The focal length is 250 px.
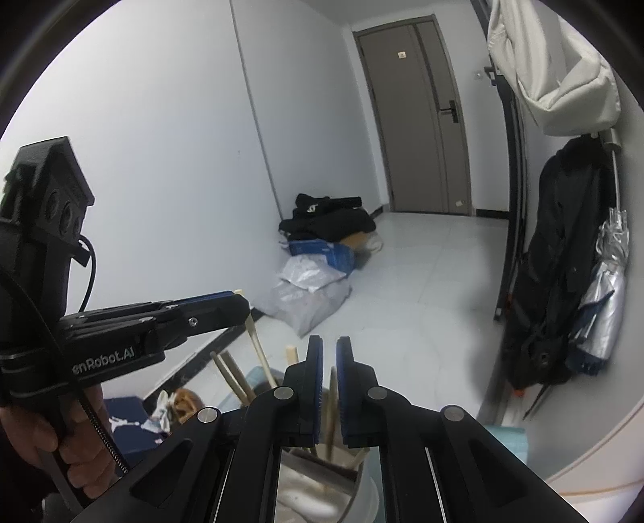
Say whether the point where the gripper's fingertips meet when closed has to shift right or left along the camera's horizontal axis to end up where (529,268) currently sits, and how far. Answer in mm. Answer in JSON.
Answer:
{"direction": "right", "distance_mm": 297}

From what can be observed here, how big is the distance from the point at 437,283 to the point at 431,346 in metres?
0.460

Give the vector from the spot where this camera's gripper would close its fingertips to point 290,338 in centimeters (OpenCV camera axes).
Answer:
(-18.4, 23.5, 99.0)

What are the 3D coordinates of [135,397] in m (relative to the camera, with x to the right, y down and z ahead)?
(-0.820, 0.497, 0.719)

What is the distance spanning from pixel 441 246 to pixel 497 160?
104.6 cm

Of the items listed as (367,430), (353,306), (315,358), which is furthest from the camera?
(353,306)

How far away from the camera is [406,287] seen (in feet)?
4.232

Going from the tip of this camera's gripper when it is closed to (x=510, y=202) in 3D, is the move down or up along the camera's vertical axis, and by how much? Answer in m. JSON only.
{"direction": "up", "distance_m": 0.295}

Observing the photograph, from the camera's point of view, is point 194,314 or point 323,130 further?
point 323,130

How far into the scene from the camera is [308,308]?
3.658 feet

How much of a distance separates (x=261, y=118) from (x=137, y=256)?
3.135ft

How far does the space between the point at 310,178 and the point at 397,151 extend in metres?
1.133

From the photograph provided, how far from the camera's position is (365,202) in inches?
87.25

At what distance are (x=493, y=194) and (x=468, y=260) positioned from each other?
0.988 meters

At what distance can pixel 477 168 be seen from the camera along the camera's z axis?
1774 millimetres

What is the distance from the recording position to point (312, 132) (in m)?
1.487

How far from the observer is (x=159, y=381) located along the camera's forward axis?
86.1cm

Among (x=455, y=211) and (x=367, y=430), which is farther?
(x=455, y=211)

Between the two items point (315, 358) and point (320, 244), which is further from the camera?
point (320, 244)

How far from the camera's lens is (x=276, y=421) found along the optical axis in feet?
0.221

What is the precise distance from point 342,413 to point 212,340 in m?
1.184

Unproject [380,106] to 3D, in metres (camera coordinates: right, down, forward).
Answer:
(0.491, -1.671, 1.945)

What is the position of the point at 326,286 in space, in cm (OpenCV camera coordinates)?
(-1.5, 3.6, 123.2)

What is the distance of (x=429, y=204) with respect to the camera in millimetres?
2255

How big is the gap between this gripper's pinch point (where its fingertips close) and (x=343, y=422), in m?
0.059

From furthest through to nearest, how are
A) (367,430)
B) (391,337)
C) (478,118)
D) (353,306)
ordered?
(478,118) → (353,306) → (391,337) → (367,430)

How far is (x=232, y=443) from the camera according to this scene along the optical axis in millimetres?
61
